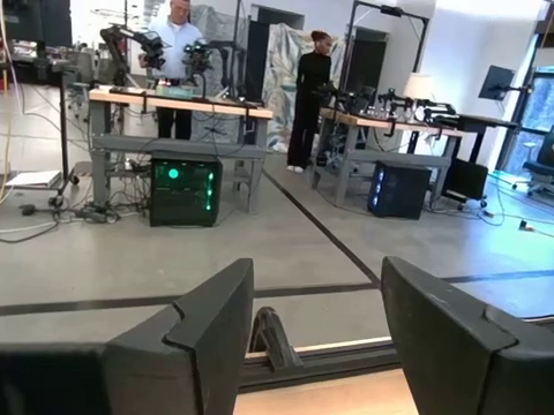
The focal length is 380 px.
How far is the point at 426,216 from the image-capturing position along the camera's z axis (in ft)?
11.700

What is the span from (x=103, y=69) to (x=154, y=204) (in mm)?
964

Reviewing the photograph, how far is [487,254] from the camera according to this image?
9.312ft

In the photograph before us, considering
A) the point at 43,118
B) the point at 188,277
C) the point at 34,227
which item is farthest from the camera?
the point at 43,118

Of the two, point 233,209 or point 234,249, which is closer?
point 234,249

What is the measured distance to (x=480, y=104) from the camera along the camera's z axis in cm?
387.8

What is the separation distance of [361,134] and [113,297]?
2.533m

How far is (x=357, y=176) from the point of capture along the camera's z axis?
3.741 m

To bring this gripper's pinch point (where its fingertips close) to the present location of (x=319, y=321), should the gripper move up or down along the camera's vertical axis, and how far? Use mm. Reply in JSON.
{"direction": "down", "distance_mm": 524}

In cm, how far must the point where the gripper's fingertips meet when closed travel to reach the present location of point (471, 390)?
5.2

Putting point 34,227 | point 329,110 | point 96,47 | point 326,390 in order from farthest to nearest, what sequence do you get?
point 329,110 → point 96,47 → point 34,227 → point 326,390

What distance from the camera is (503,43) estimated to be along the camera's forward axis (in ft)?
12.935

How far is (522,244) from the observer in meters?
3.123

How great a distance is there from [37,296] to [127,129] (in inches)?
56.61

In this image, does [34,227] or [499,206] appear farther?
[499,206]

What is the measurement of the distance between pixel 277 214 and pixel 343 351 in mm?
2746

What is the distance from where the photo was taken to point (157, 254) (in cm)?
221.3

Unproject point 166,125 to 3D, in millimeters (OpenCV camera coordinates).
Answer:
(-807, -604, 2764)

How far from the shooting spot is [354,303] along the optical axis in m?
1.956

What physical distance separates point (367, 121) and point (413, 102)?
0.547m

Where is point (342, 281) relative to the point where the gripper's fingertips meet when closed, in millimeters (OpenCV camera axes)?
(367, 414, 2056)

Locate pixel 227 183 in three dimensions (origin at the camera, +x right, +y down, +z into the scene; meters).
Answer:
(-0.442, -0.213, 3.405)

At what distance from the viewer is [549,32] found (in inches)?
162.98

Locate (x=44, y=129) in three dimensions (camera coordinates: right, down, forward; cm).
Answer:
(-259.5, -86.8, 421.5)

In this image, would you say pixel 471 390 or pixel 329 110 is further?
pixel 329 110

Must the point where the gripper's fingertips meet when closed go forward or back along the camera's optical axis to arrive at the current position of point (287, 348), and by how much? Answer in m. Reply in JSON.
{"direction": "forward", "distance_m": 0.208}

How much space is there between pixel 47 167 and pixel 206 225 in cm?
142.1
